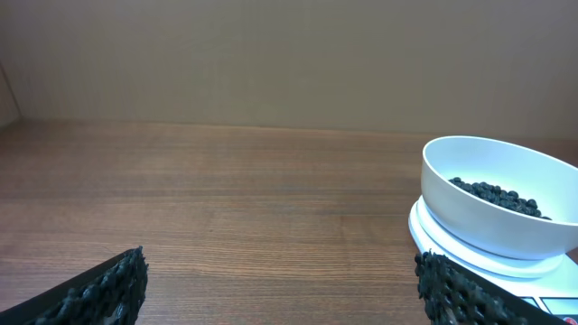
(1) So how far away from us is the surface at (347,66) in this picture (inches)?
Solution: 22.3 in
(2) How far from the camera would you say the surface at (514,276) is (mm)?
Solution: 272 mm
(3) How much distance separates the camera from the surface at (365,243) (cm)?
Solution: 33.9 cm
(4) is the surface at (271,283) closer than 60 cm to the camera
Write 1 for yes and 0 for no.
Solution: 1
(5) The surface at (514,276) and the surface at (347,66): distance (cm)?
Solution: 42.7 cm
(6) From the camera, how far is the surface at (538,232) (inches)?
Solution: 9.3 in
